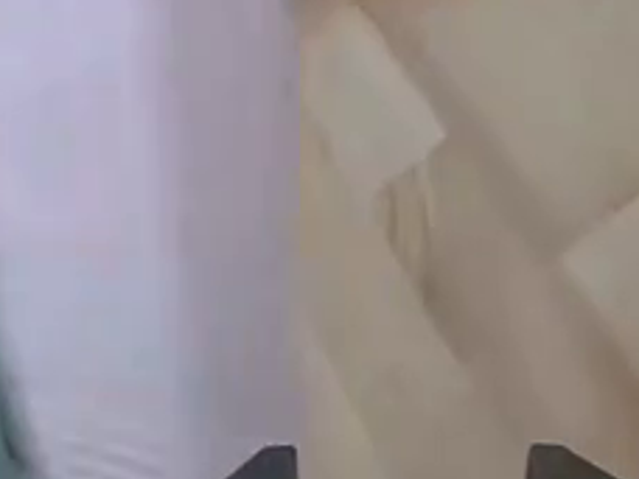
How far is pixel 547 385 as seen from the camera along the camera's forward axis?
319 millimetres

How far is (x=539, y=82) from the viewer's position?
1.225ft

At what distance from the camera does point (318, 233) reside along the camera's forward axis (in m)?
0.405

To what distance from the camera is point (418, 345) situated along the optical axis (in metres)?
0.354

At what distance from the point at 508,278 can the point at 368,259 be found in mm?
65

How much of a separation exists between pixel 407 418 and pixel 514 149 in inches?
4.54

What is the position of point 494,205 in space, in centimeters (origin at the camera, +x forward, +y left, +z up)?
(36.1, -6.9, 1.3)

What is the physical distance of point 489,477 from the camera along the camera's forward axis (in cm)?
31.6

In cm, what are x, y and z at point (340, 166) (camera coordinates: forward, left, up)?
(41.4, -1.0, 3.2)

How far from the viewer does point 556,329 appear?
326 mm

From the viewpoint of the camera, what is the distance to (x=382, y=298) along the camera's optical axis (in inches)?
14.68

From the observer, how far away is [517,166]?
14.29 inches

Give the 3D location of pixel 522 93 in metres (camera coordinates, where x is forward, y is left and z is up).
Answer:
(0.376, -0.083, 0.059)

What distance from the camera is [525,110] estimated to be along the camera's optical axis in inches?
14.67

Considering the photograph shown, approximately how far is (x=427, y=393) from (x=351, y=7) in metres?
0.204
